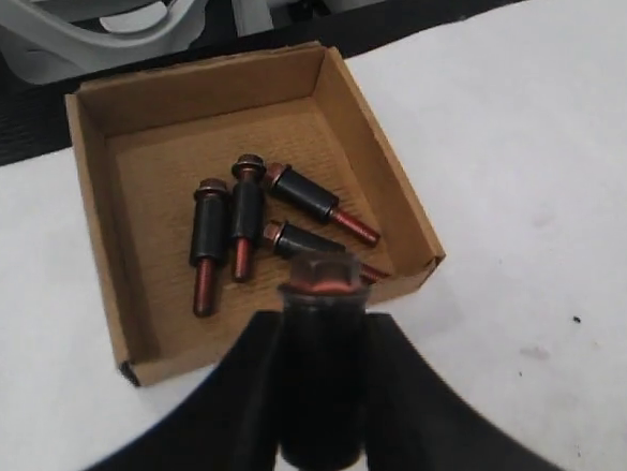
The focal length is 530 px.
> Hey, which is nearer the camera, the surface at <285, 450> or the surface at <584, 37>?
the surface at <285, 450>
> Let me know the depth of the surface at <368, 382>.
10.4 cm
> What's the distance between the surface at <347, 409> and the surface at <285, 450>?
1.5 cm
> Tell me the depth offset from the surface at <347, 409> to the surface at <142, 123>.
21.3 cm
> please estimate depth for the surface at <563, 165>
34.9 cm
